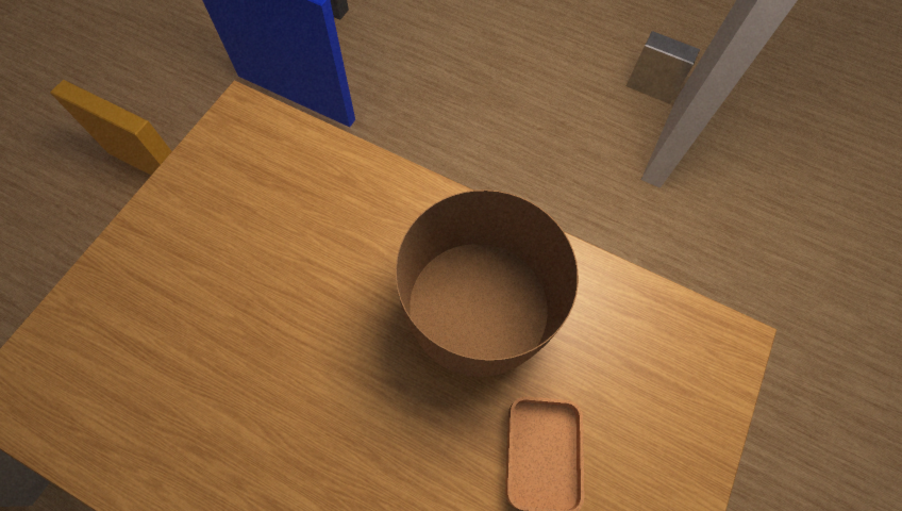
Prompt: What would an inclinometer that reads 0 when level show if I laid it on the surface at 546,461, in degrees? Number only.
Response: 0

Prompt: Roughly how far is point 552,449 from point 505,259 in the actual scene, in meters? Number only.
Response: 0.302

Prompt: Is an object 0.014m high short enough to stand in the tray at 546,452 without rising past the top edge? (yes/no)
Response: yes

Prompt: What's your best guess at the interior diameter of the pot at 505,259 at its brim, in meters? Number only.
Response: 0.240

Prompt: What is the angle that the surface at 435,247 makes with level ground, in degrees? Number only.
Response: 84

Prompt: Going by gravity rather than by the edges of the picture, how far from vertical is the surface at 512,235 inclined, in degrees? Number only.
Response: 5

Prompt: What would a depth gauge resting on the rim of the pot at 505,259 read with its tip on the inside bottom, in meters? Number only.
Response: 0.157

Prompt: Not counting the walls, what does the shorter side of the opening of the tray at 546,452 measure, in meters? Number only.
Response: 0.095

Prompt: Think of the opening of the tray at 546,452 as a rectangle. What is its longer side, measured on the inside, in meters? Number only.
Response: 0.141

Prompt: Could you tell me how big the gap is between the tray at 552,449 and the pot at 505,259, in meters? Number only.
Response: 0.041

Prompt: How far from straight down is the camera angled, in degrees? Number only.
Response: 24

